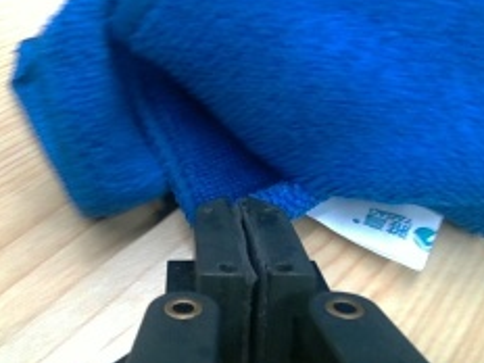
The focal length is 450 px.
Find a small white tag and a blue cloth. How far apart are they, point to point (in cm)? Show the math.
Small white tag: pixel (391, 228), depth: about 12.4 cm
Blue cloth: pixel (293, 82), depth: about 11.0 cm
Gap across the image: about 4.7 cm
Depth gap = 12.4 - 11.0 = 1.4 cm
Total distance = sqrt(gap across the image^2 + depth gap^2) = sqrt(4.7^2 + 1.4^2) = 4.9 cm
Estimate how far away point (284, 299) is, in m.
0.077
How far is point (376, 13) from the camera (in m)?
0.107
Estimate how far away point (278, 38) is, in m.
0.107
